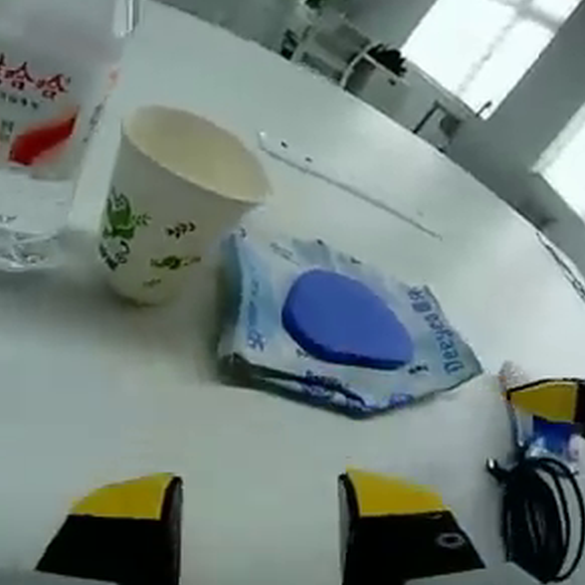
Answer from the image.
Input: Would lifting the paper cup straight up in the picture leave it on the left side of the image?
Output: yes
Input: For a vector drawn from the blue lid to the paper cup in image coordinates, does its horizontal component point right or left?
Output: left
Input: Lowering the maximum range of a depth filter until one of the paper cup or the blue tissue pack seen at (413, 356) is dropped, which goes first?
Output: the blue tissue pack
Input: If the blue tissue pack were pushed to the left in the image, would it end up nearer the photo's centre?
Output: yes
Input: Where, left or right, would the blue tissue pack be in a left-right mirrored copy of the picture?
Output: left
